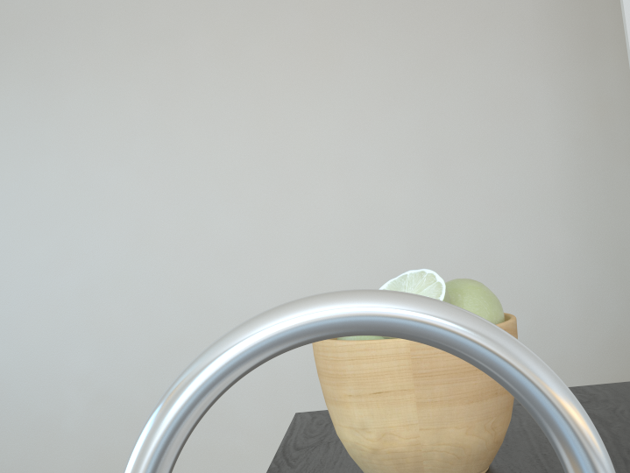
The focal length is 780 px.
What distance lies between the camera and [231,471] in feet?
11.1

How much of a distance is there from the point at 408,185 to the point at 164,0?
4.50ft

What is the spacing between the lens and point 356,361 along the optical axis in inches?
28.0

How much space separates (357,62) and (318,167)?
0.49m

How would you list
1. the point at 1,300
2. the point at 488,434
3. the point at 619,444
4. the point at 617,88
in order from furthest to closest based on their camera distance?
the point at 1,300, the point at 617,88, the point at 619,444, the point at 488,434

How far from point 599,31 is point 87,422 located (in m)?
2.78

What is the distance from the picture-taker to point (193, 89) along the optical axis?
3.42 m

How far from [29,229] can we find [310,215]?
4.04ft

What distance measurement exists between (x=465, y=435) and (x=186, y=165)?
112 inches

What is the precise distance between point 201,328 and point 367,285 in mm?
731

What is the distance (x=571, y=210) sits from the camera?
3274 mm

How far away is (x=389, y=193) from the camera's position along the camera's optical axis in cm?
334

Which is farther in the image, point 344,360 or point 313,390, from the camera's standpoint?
point 313,390

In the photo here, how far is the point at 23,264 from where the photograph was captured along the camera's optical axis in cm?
347

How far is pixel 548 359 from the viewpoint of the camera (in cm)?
328

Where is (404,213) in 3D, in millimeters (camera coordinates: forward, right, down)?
(3333, 385, -100)

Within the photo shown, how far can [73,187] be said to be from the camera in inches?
136

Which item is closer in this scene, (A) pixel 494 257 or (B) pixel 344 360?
(B) pixel 344 360

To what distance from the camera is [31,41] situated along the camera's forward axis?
11.4 feet

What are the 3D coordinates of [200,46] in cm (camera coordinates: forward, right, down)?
(341, -51, -84)

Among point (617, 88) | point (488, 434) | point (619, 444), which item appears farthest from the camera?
point (617, 88)

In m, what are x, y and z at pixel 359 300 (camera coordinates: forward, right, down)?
(0.23, 0.01, 0.02)

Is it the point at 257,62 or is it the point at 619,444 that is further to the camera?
the point at 257,62
